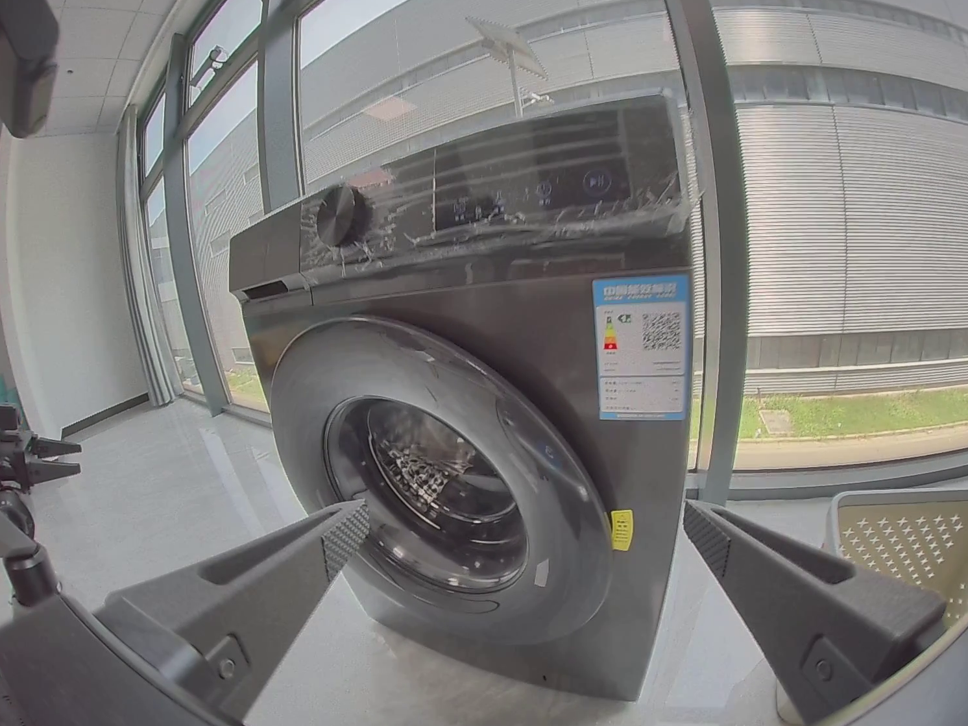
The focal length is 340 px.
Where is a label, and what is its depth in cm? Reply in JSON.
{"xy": [643, 347], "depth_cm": 23.4}
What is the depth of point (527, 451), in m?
0.30
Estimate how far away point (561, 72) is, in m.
0.77
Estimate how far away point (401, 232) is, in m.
0.27
